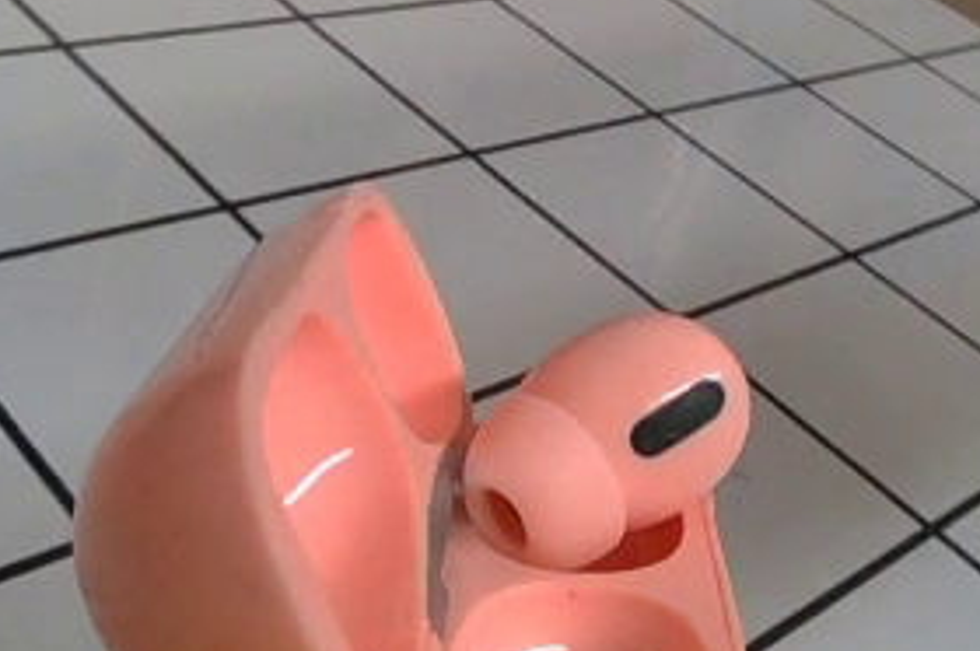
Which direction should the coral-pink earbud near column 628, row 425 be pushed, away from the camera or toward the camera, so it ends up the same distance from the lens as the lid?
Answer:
toward the camera
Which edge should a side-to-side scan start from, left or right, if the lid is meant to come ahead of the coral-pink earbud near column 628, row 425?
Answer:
left
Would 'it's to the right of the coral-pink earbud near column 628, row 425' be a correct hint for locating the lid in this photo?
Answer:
no
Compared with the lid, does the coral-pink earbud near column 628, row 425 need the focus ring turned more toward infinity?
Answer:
yes
